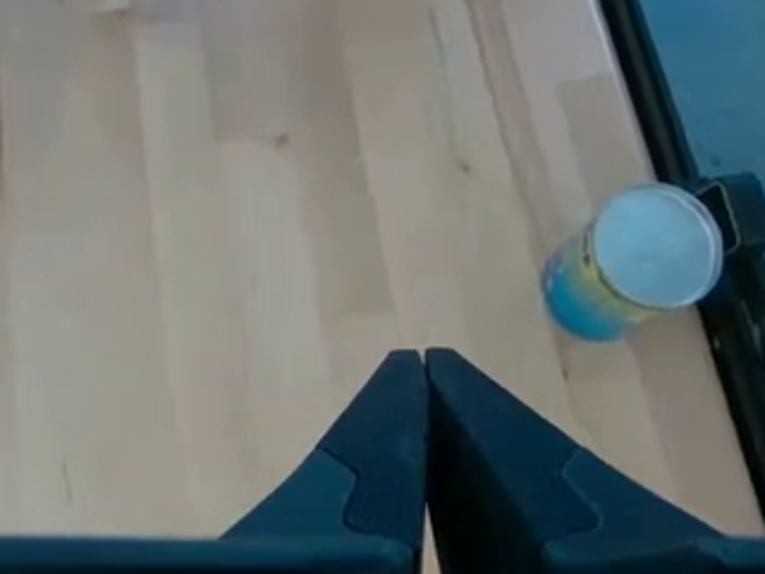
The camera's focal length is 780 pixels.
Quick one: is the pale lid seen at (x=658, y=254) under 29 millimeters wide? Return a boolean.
False

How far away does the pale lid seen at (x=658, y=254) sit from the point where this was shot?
393 millimeters.

